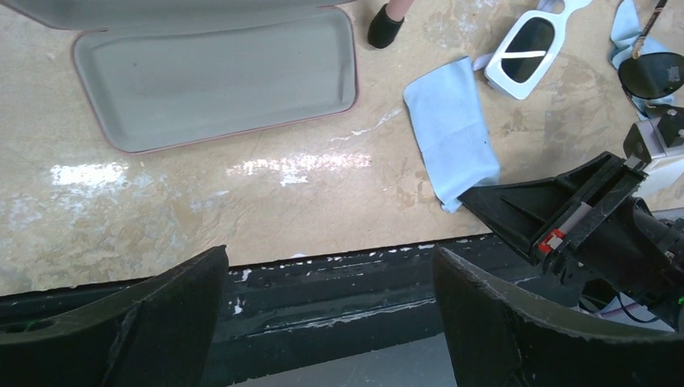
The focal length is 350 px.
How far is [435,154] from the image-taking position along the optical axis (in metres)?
0.302

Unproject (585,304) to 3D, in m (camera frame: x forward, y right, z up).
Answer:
(0.466, 0.323, -0.146)

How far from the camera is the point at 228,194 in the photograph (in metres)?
0.250

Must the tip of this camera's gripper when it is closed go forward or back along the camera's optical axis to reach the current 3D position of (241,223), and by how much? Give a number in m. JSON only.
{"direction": "forward", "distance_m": 0.113}

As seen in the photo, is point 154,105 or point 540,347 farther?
point 154,105

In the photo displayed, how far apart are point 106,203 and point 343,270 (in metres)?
0.185

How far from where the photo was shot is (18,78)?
18.7 centimetres

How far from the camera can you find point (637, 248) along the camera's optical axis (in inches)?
9.76

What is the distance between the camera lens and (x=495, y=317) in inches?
3.43

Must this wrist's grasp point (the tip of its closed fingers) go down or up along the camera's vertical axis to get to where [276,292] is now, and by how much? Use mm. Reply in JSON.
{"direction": "down", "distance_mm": 56}

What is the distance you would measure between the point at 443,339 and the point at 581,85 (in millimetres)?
301

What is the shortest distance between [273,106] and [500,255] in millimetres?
285

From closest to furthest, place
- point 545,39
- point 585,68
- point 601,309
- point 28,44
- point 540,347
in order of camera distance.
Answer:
point 540,347
point 28,44
point 545,39
point 585,68
point 601,309

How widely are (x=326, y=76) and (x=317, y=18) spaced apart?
0.122 ft

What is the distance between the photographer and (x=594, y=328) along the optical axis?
2.54 inches

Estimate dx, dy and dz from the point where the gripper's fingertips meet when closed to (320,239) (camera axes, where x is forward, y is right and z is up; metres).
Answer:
(0.143, -0.015, -0.012)

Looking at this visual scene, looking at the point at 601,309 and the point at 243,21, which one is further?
the point at 601,309

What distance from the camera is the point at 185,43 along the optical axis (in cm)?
20.9

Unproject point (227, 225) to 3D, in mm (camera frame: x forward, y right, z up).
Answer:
(257, -90, -21)

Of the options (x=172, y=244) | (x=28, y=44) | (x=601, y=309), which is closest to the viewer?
(x=28, y=44)

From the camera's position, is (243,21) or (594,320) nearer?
(594,320)

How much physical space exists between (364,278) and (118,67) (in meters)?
0.243

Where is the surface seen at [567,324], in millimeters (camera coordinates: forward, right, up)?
(68, 44, -25)

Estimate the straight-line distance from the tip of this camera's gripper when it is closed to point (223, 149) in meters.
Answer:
0.132

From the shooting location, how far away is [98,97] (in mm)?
202

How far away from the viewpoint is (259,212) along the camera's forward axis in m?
0.263

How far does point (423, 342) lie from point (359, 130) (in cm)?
24.3
